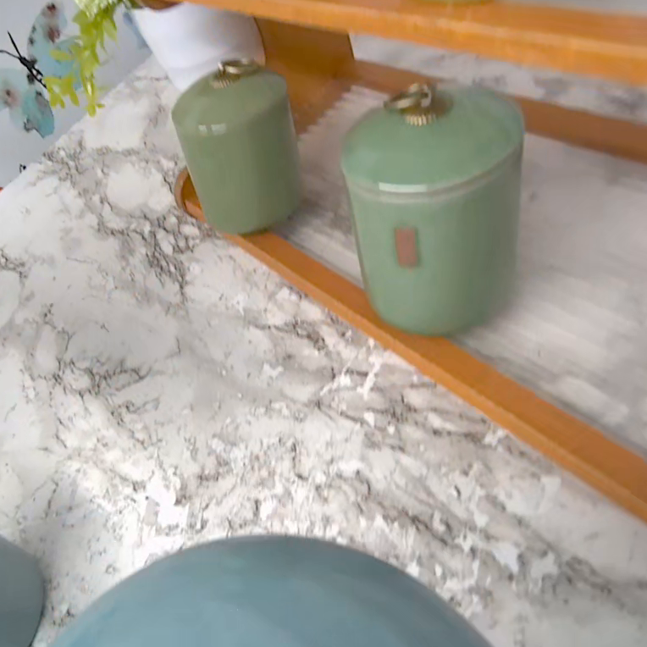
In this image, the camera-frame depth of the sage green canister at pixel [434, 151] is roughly 23.5 cm.
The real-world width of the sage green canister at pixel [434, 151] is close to 7.3 cm.
